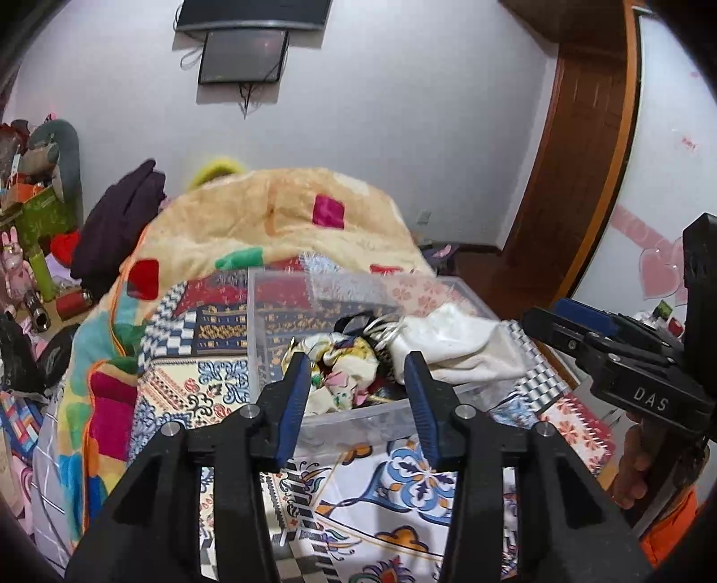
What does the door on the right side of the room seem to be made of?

Brown wood

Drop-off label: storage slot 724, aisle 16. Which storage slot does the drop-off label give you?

The label gives storage slot 724.

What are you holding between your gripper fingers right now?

Nothing; my gripper fingers are apart and empty.

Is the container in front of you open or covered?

Open, with no lid on

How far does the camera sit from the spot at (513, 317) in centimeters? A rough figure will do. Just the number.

151

